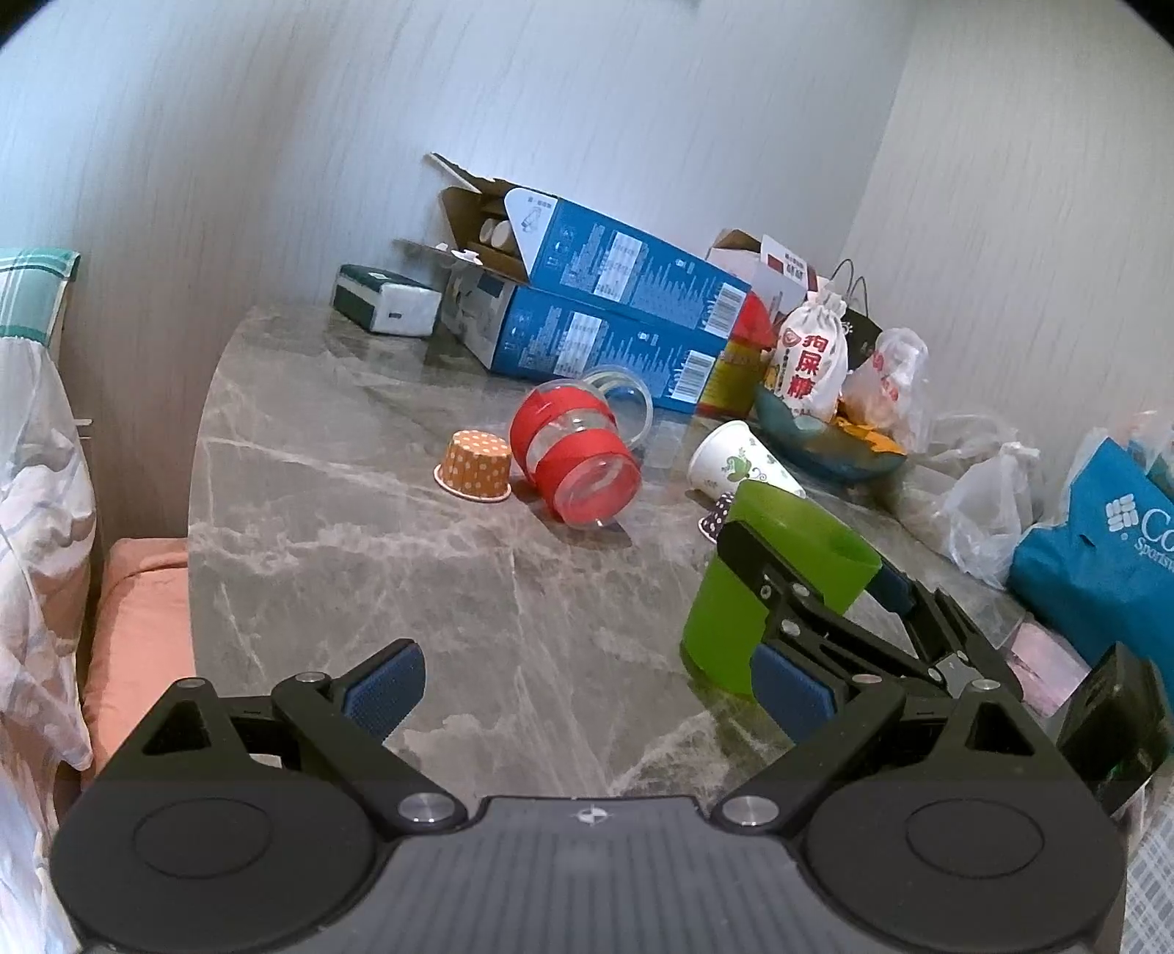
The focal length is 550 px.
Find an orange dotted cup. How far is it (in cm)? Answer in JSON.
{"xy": [475, 468], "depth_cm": 31.6}
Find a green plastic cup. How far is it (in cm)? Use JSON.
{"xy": [727, 617], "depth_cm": 22.5}
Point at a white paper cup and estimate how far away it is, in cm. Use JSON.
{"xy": [731, 455], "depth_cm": 42.1}
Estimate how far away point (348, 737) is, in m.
0.073
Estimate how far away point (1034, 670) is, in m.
0.508
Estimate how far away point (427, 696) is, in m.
0.184
